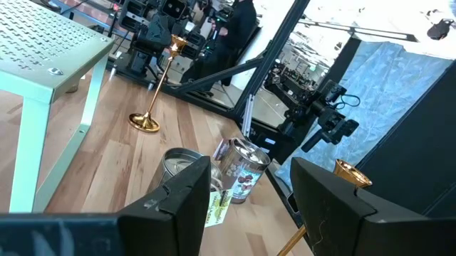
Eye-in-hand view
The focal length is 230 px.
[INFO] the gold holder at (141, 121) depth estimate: 0.467 m
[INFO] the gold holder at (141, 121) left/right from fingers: Left 0.190 m
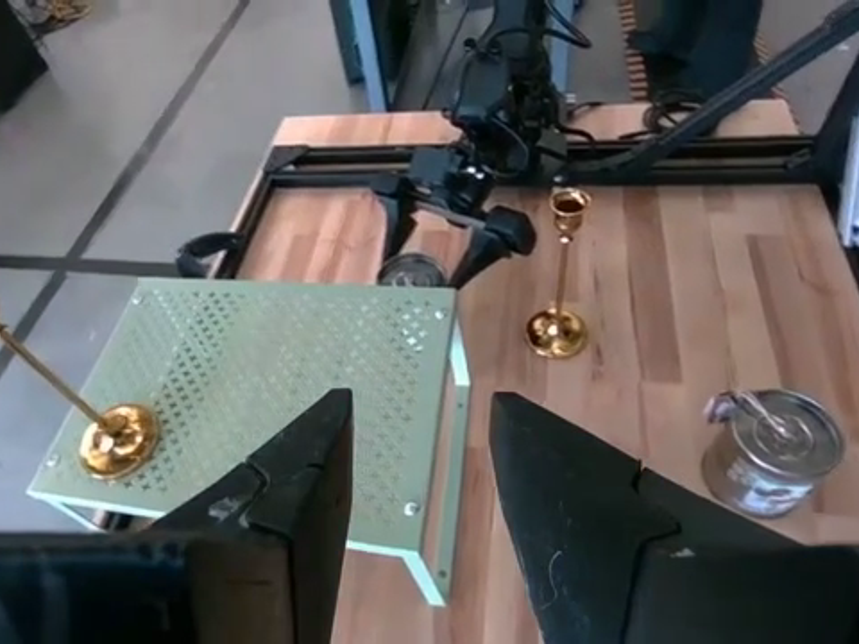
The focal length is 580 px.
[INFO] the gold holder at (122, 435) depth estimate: 0.460 m
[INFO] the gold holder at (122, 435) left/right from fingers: Left 0.209 m
